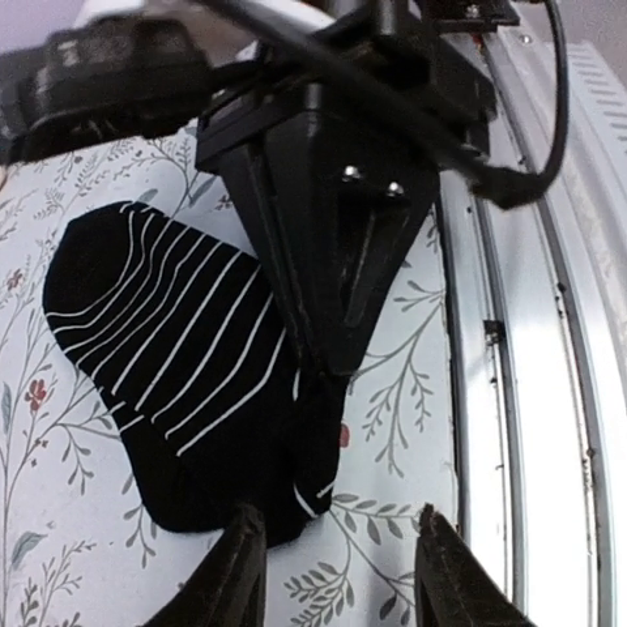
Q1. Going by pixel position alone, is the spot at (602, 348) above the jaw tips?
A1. yes

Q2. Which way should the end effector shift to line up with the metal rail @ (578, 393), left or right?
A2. right

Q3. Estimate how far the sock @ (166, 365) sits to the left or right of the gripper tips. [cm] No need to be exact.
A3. 7 centimetres to the left

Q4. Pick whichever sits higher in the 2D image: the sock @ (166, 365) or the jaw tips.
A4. the sock @ (166, 365)

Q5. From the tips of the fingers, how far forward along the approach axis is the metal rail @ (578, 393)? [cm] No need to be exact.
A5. around 5 centimetres

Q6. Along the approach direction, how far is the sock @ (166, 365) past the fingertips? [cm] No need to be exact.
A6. around 8 centimetres

